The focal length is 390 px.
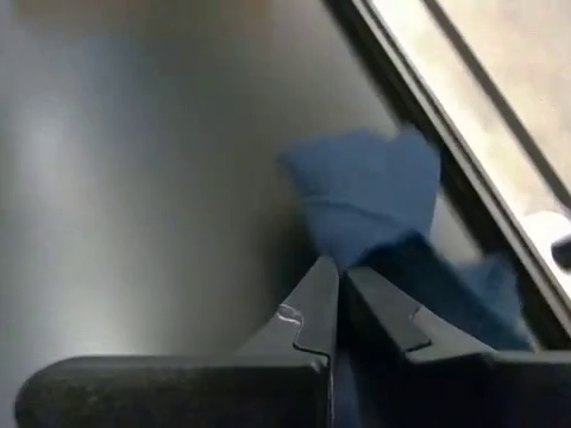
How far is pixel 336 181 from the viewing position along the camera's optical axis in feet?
0.666

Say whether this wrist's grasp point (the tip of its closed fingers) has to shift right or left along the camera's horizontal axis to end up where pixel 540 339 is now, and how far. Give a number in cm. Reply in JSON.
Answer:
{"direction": "right", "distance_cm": 16.6}

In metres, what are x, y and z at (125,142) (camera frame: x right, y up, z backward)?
(-0.109, 0.049, -0.270)

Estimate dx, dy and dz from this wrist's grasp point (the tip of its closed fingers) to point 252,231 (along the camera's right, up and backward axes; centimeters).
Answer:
(-3.9, 0.6, -15.3)

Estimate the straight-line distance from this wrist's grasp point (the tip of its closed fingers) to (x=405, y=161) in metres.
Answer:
0.141

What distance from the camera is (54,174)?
25.4cm

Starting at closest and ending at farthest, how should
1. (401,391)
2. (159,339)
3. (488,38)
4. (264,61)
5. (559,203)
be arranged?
(401,391) → (159,339) → (264,61) → (559,203) → (488,38)

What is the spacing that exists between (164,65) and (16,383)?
225 mm

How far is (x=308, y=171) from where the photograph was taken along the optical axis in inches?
8.11

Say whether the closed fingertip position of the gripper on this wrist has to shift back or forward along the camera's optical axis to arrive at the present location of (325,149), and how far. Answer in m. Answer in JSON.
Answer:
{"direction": "forward", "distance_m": 0.106}

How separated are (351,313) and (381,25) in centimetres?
31.3

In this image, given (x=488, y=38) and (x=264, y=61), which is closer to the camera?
(x=264, y=61)

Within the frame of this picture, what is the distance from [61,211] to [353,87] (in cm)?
23.4

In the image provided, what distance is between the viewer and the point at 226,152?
279 millimetres

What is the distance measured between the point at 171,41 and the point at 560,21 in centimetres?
217.2

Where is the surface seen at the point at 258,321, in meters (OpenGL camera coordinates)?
(-0.016, -0.067, -0.242)

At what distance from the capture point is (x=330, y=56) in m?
0.327

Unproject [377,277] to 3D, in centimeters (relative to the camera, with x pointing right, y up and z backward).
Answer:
(2.2, -1.5, -9.0)

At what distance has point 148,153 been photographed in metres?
0.269

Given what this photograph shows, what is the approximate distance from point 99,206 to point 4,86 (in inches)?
4.35

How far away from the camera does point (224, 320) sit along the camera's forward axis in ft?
0.785

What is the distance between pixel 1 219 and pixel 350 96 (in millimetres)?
256

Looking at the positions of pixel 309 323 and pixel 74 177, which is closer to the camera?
pixel 309 323

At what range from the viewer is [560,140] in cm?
147.7

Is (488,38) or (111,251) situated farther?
(488,38)

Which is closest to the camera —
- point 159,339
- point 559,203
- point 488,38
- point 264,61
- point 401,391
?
point 401,391

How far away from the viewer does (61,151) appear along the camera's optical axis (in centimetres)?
26.0
